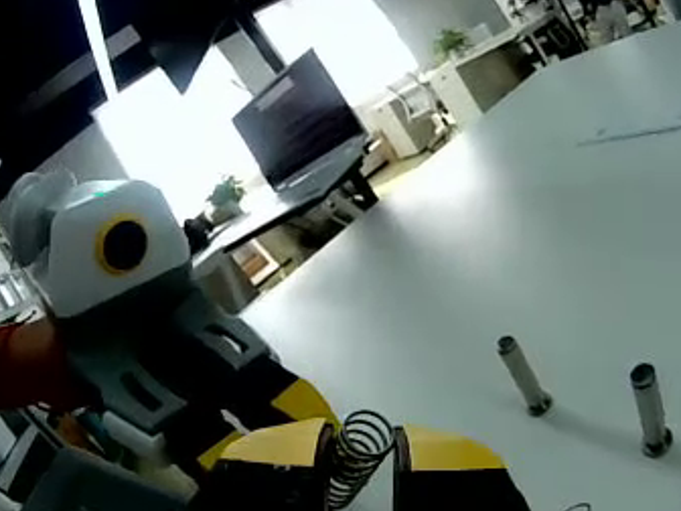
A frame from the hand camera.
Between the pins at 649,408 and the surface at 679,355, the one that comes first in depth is the pins at 649,408.
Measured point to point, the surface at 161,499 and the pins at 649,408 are 0.327 m apart.
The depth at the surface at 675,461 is 0.138 m.
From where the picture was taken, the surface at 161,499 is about 0.277 m away.
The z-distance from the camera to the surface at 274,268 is 4.004 m.
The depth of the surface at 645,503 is 0.134 m.
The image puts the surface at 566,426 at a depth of 0.204 m.
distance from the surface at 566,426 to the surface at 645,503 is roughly 0.073 m
